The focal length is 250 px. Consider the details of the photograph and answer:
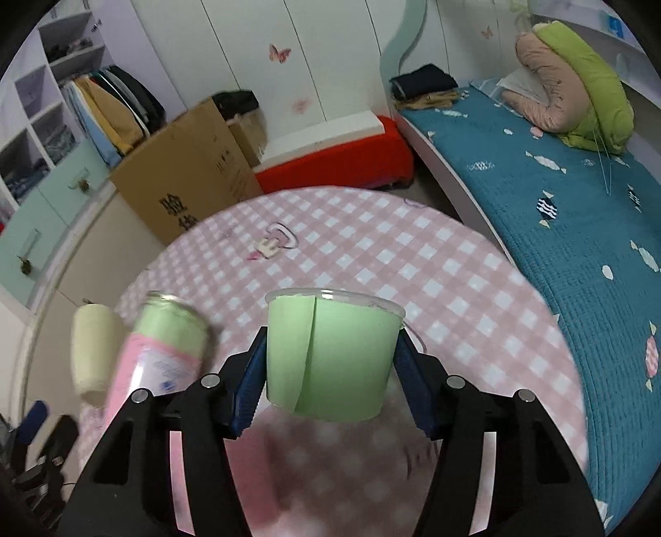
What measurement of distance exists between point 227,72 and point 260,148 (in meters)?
0.515

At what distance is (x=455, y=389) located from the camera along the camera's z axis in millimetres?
68

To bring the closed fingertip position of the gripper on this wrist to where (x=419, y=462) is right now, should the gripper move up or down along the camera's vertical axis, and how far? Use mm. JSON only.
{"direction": "down", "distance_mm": 73}

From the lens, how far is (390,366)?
0.099m

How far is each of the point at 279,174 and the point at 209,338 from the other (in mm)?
1086

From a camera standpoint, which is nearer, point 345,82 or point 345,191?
point 345,191

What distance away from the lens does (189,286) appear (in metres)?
0.262

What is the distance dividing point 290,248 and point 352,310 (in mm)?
166

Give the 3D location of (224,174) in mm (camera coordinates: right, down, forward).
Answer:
(-399, -360, 863)

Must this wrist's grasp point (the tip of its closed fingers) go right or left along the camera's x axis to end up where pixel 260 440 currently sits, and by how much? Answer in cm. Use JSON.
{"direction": "left", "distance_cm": 4.9}

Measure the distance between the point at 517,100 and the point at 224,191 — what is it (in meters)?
1.382

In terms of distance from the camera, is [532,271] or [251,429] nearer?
[251,429]

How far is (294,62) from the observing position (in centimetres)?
101.2

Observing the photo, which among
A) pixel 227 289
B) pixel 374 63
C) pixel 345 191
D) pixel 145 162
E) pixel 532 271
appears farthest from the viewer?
pixel 374 63

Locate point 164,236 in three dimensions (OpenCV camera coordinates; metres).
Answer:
(-0.747, -0.145, 0.972)

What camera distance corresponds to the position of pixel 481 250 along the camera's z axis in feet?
0.583

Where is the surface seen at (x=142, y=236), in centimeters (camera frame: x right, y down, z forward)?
(-82.1, -14.5, 89.1)

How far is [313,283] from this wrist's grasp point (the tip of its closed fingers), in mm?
86

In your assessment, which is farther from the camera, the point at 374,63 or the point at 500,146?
the point at 374,63

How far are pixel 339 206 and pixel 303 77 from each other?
1.280 m

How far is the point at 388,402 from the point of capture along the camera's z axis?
0.137m

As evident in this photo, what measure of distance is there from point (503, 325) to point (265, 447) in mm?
178

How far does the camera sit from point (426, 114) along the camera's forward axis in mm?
953

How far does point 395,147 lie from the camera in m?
1.093

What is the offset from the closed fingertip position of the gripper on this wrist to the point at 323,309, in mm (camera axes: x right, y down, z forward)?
(-4, -22, -40)

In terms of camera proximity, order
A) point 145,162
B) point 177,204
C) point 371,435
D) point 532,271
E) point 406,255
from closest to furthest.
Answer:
point 371,435, point 406,255, point 532,271, point 145,162, point 177,204

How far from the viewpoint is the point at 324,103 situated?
4.001 feet
